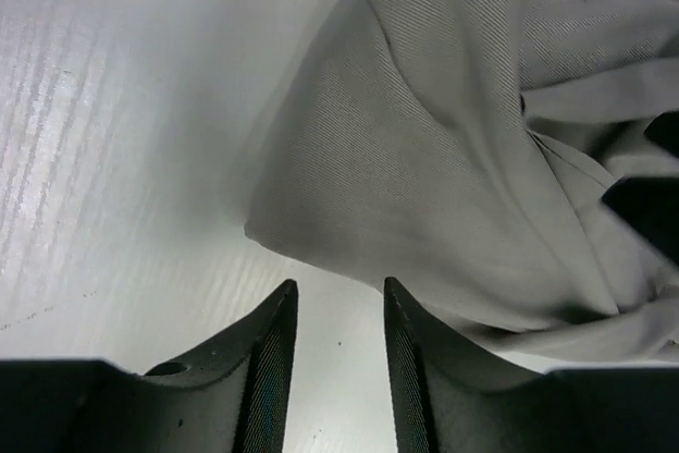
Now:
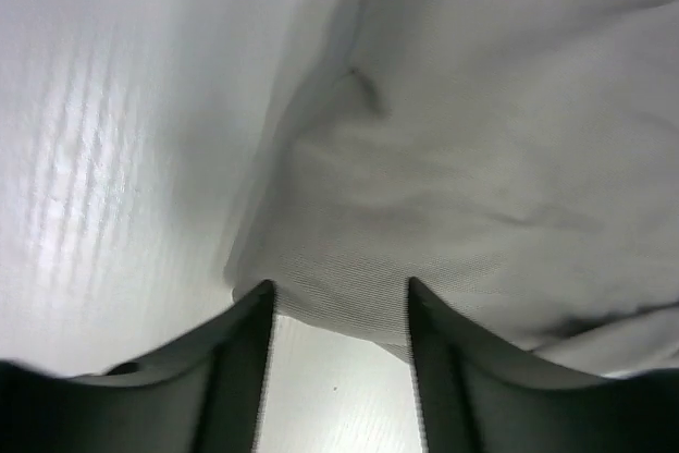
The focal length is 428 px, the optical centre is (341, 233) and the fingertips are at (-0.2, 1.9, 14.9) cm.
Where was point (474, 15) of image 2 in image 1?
out of view
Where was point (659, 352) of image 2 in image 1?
[652, 344]
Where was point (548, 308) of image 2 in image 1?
[551, 289]
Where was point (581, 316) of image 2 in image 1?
[580, 303]
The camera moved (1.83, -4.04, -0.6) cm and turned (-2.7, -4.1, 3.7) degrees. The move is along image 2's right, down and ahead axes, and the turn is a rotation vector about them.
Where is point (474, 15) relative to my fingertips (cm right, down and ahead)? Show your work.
Same point in image 1: out of view, so can't triangulate
Depth by eye ≈ 18.9 cm
Right of the camera = (x − centre x) × depth ÷ focal length = (474 − 341) × 18.9 ÷ 428 = 5.9 cm
Down from the camera = (y − centre y) × depth ÷ focal length = (15 − 233) × 18.9 ÷ 428 = -9.6 cm
Offset = (right, down, depth) − fingertips = (5.9, -9.6, 18.9) − (-0.2, 1.9, 14.9) = (6.1, -11.5, 4.0) cm
Would closing now pinch that exact spot? no
